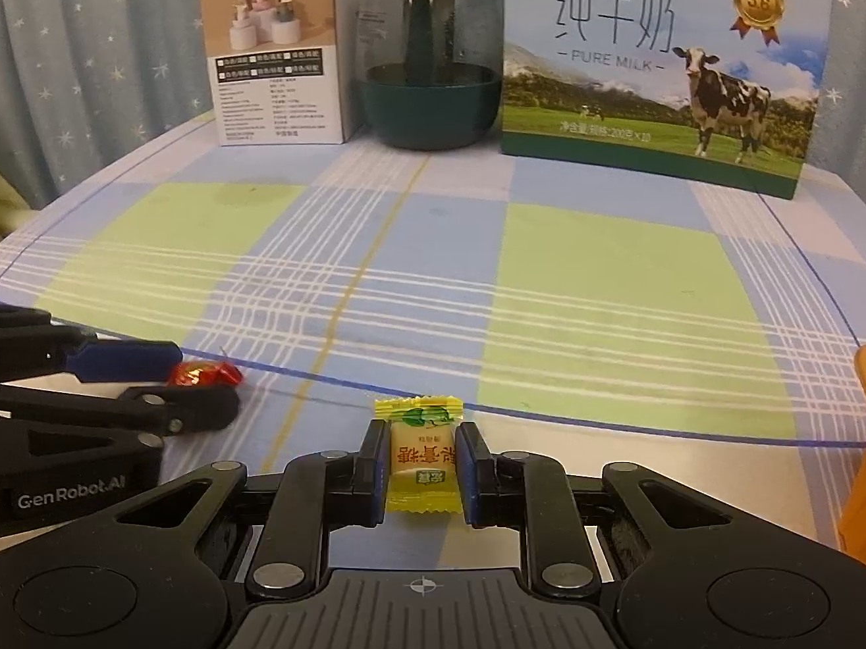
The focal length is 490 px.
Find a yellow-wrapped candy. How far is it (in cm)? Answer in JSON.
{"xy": [421, 465], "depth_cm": 13.0}
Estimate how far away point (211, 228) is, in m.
0.314
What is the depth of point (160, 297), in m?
0.256
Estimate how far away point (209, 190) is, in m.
0.362
